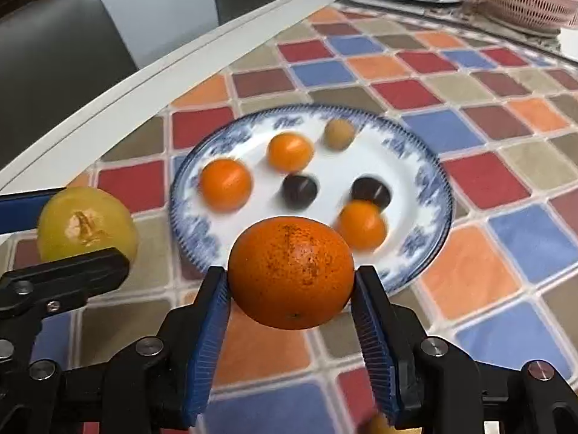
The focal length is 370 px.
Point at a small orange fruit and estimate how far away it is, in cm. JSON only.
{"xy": [290, 266], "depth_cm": 10.5}
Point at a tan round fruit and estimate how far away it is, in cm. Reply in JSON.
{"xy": [81, 219], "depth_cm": 13.2}
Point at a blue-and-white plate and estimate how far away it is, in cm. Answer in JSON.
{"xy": [387, 151], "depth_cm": 32.0}
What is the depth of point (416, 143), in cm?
31.7
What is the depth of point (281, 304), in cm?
10.5
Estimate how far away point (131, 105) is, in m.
0.419
